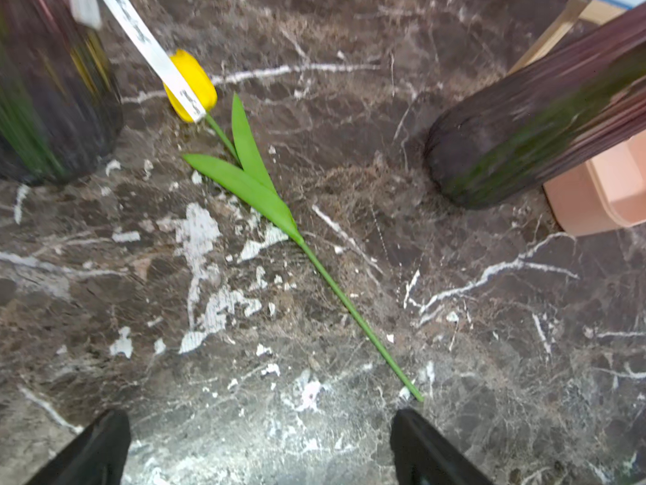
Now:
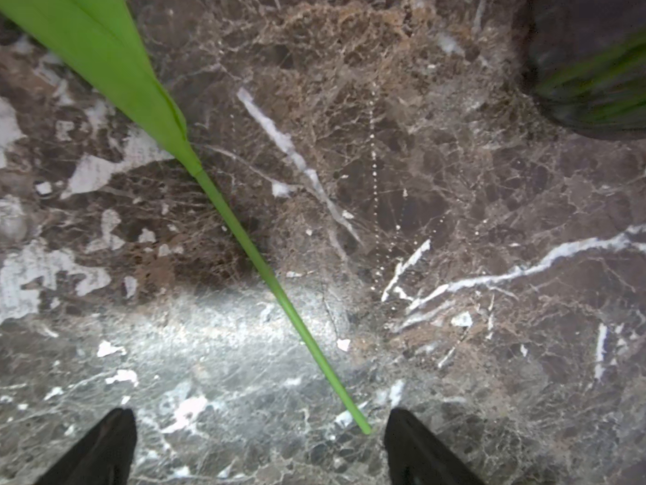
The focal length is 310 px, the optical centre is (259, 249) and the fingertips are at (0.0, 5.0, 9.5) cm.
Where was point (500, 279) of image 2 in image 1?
[464, 290]
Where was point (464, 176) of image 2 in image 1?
[424, 235]
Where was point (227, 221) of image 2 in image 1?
[317, 267]
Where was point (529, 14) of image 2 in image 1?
[427, 163]
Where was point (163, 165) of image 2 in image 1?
[283, 242]
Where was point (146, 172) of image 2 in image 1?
[275, 246]
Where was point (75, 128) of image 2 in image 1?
[243, 229]
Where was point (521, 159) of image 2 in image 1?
[449, 225]
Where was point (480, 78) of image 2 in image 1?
[416, 190]
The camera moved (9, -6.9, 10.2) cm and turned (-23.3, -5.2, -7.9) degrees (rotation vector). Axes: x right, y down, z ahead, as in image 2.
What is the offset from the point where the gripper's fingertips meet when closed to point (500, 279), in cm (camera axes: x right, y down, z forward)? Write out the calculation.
Match in image 1: (464, 290)
Lens distortion: small
Corrected for the turn = (464, 290) rotated by (23.3, 5.2, 7.9) degrees = (511, 193)
Parallax in y = 193 - 279 = -86 px
Pixels from centre = 193 - 249 = -56 px
Depth = (focal length · move down - pixels from centre · move ahead) / parallax = (310 · (-6.9) - (-56) · 10.2) / (-86) = (-2139 - (-571.2)) / (-86) = -1567.8 / (-86) = 18.2 cm
Right of the camera = (x - centre x) · depth / focal length = (500 - 259) · 18.2 / 310 = 14.1 cm
Down from the camera = (y - centre y) · depth / focal length = (279 - 249) · 18.2 / 310 = 1.8 cm
From the fingertips = (right, down, depth) - fingertips = (14.1, 1.8, 18.2) - (0.0, 5.0, 9.5) = (14.1, -3.2, 8.7) cm
Between the fingers? no
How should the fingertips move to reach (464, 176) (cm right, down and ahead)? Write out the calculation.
Match in image 1: (424, 235)
Lens distortion: small
Corrected for the turn = (424, 235) rotated by (23.3, 5.2, 7.9) degrees = (491, 124)
Parallax in y = 124 - 176 = -52 px
Pixels from centre = 124 - 249 = -125 px
Depth = (focal length · move down - pixels from centre · move ahead) / parallax = (310 · (-6.9) - (-125) · 10.2) / (-52) = (-2139 - (-1275)) / (-52) = -864 / (-52) = 16.6 cm
Right of the camera ≈ 11.0 cm
Down from the camera ≈ -3.6 cm
From the fingertips = (right, down, depth) - fingertips = (11.0, -3.6, 16.6) - (0.0, 5.0, 9.5) = (11.0, -8.6, 7.1) cm
Between the fingers? no
